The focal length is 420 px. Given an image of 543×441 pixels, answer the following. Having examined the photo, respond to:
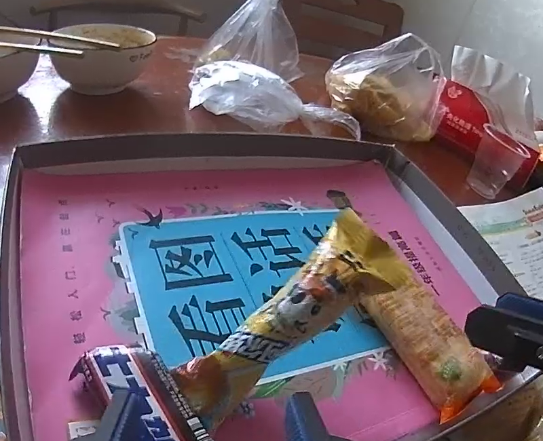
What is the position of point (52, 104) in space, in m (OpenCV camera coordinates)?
(-0.209, -0.123, 0.363)

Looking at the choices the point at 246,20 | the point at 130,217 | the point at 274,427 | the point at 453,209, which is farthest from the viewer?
the point at 246,20

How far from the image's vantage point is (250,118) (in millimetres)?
393

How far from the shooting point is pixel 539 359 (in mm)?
141

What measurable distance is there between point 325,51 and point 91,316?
1.20 m

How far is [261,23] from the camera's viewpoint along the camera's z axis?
470 mm

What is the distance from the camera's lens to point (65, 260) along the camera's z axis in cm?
19.9

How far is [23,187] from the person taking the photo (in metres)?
0.22

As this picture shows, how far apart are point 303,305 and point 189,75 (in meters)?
0.42

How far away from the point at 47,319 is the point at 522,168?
576 millimetres

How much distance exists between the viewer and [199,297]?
0.686ft

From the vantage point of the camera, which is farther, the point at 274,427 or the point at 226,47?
the point at 226,47

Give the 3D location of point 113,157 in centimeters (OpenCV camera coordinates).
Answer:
(-10.1, -4.4, 26.0)

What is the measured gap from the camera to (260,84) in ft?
1.23

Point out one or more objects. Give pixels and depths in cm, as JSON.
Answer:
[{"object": "long yellow snack pack", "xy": [293, 305], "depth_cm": 15.1}, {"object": "glossy pink booklet", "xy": [76, 231], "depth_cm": 21.7}, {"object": "dark chocolate bar", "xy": [157, 414], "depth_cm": 13.3}, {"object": "tray", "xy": [11, 264], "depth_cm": 17.1}]

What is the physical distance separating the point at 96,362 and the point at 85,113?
29.1cm

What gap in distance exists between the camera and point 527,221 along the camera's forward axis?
0.43 metres

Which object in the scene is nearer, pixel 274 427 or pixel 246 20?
pixel 274 427
